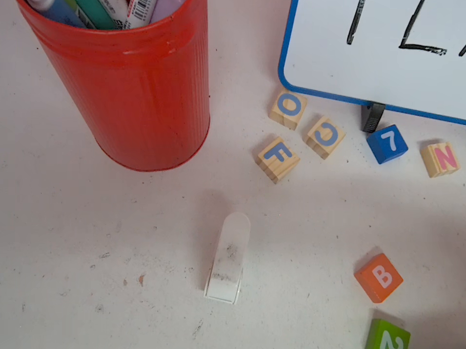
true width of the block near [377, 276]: 3.3 cm
